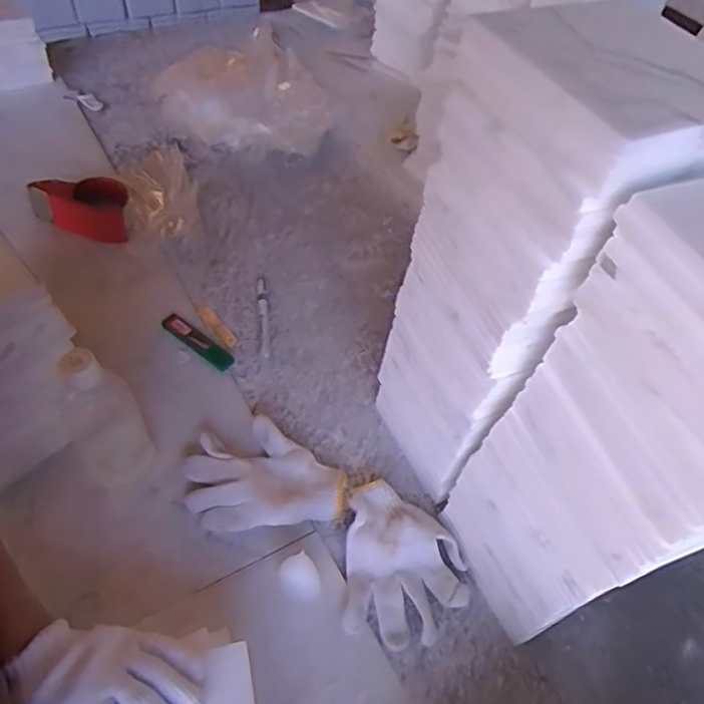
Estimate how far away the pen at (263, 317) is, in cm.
82.2
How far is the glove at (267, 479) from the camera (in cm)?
64.6
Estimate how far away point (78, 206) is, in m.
0.847
